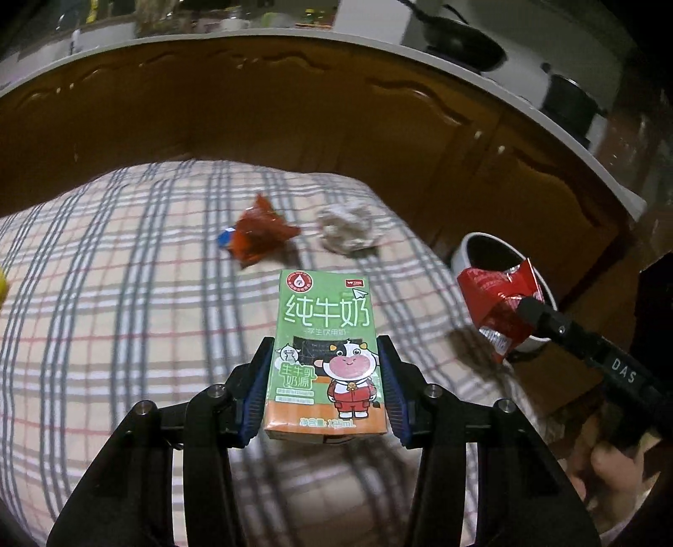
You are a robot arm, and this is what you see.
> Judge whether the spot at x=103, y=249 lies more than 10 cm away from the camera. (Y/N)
Y.
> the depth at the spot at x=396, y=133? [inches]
24.7
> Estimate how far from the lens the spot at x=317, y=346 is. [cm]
10.4
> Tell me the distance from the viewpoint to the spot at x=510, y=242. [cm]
57.7
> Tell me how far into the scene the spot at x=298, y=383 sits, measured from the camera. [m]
0.092
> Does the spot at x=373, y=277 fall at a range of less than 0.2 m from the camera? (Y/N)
N.
